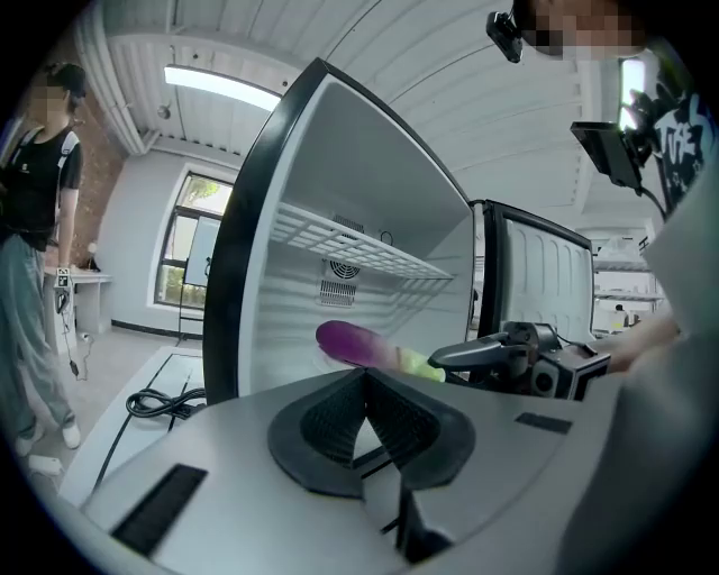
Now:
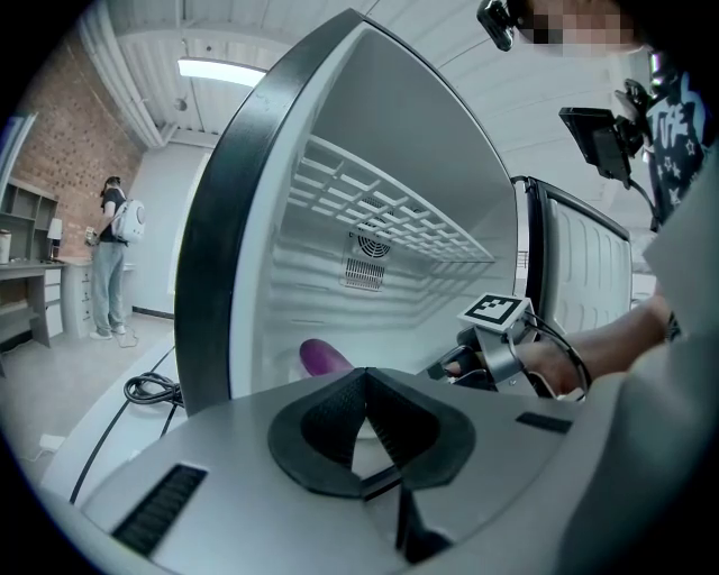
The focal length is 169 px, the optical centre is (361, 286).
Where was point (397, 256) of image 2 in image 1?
[366, 276]
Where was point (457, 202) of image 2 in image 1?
[421, 225]
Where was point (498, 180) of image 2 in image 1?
[455, 207]
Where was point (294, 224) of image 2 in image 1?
[273, 254]
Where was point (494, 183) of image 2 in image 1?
[451, 210]
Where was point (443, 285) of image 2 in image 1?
[409, 300]
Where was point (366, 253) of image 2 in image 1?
[338, 275]
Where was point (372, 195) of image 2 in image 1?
[335, 238]
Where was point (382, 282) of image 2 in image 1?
[354, 299]
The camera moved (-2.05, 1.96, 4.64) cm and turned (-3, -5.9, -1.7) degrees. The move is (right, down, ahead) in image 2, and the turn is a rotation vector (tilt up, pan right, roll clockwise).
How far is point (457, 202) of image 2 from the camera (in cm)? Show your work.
Match in image 1: (421, 225)
Lens distortion: too large to triangulate
Estimated depth ≈ 33.2 cm
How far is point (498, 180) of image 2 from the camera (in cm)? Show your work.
Match in image 1: (455, 207)
Lens distortion: too large to triangulate
Estimated depth ≈ 23.8 cm
